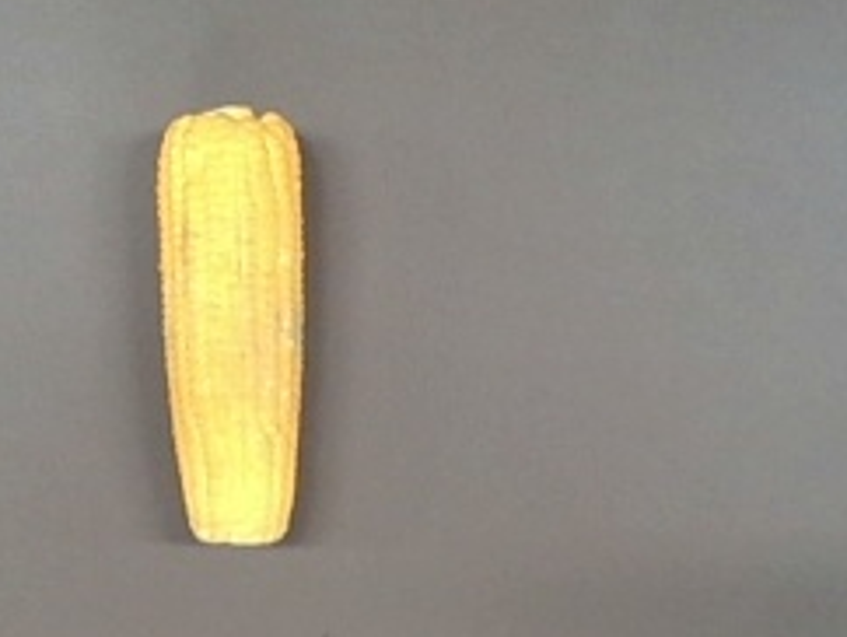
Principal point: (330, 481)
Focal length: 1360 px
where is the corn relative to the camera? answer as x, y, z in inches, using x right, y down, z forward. [-1.3, -3.1, 18.4]
